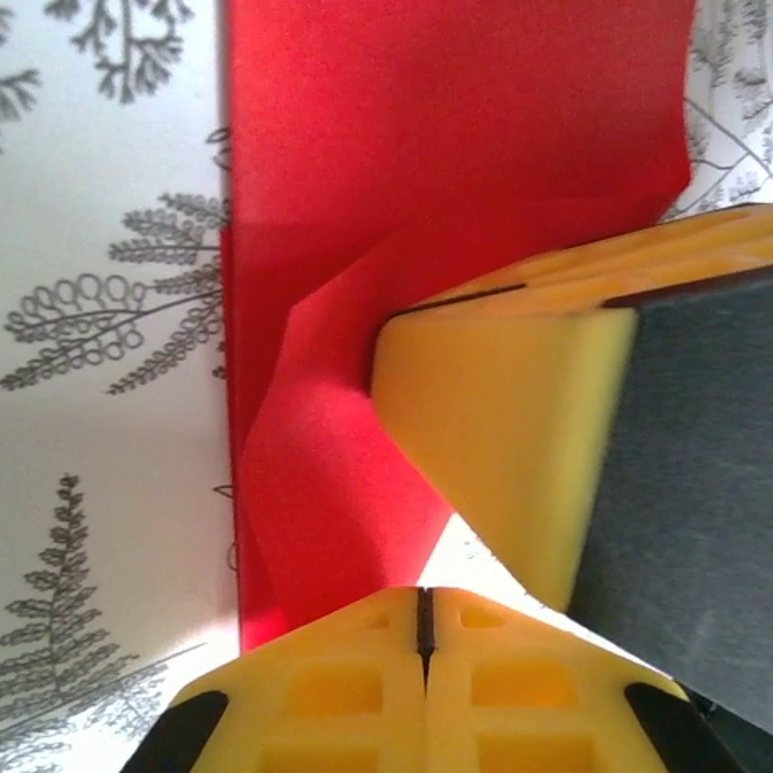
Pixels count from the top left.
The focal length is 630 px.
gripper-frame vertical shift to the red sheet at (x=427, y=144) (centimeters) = up: 6.4
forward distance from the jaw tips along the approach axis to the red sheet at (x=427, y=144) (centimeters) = 2.2
